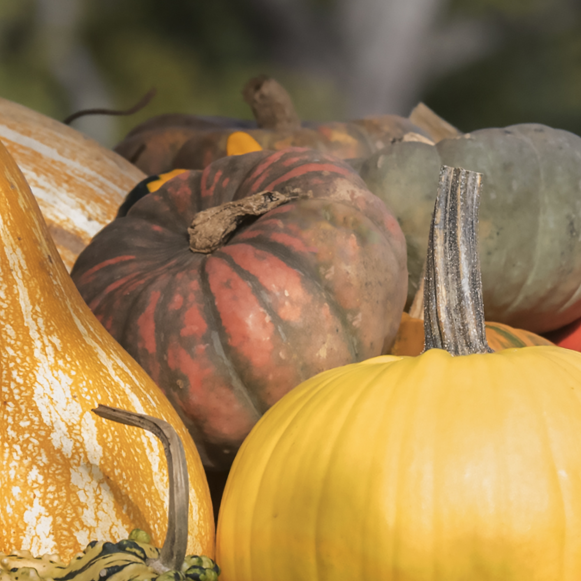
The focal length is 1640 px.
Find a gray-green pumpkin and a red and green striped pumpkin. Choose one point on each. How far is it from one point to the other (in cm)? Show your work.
Gray-green pumpkin: at (517, 215), depth ≈ 105.0 cm
Red and green striped pumpkin: at (249, 286), depth ≈ 89.3 cm
Offset across the image ≈ 17.7 cm
Depth offset = 105.0 - 89.3 = 15.7 cm
Straight-line distance = √(offset across the image² + depth offset²) = √(17.7² + 15.7²) = 23.7 cm
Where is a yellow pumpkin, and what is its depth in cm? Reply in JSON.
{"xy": [464, 529], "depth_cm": 72.0}
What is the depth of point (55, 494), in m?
0.784
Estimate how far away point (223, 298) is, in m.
0.892
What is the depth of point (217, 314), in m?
0.895
